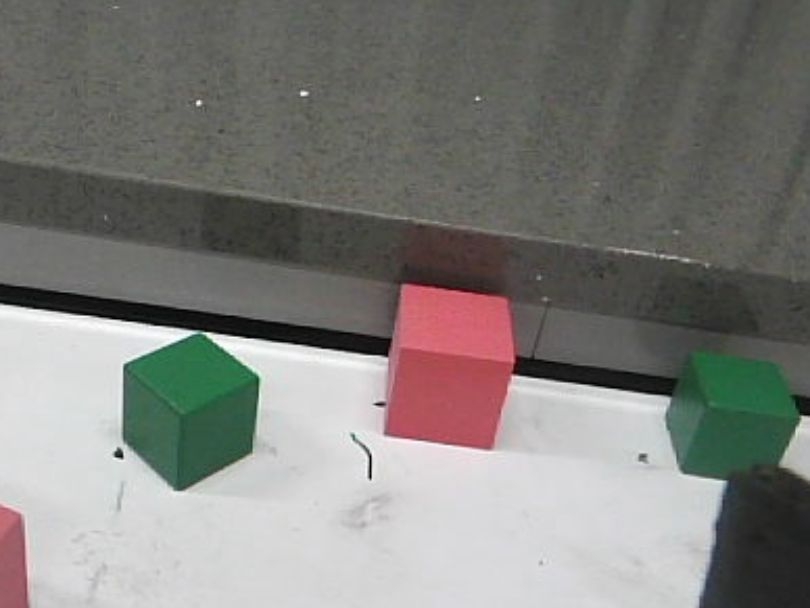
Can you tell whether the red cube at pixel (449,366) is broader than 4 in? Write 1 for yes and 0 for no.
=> 0
